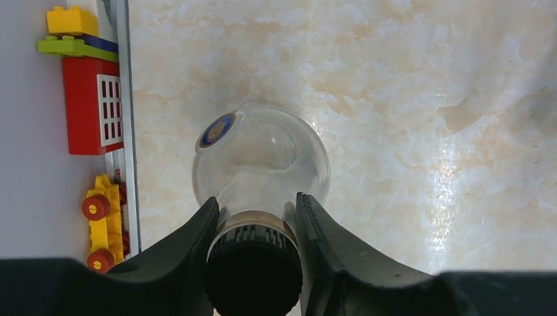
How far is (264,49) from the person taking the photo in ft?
1.08

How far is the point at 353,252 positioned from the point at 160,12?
0.32 m

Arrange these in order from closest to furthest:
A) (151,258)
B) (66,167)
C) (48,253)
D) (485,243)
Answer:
(151,258) < (48,253) < (66,167) < (485,243)

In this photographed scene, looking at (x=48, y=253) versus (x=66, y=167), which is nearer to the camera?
(x=48, y=253)

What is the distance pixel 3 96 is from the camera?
0.26 metres

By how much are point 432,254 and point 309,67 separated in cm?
23.2

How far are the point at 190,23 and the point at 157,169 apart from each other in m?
0.15

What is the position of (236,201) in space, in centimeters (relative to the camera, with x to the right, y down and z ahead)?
(-1.6, 1.7, 13.1)

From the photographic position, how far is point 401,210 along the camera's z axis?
0.35 metres

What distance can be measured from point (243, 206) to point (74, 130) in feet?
0.94

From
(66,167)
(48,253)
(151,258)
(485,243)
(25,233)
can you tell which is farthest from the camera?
(485,243)

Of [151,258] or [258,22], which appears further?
[258,22]

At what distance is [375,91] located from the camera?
0.33 m

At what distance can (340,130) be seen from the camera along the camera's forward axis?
341 millimetres

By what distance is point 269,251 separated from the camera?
3.87 inches

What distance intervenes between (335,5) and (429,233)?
0.812 feet

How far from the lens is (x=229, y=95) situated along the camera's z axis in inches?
13.32

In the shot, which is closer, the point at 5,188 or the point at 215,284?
the point at 215,284

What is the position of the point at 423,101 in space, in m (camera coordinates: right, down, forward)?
(0.140, -0.054, 0.335)

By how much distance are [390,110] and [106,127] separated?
0.948 ft

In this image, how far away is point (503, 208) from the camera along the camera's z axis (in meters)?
0.35

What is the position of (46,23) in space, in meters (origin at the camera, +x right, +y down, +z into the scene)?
(-0.214, -0.124, 0.300)

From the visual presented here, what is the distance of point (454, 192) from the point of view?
0.35 metres
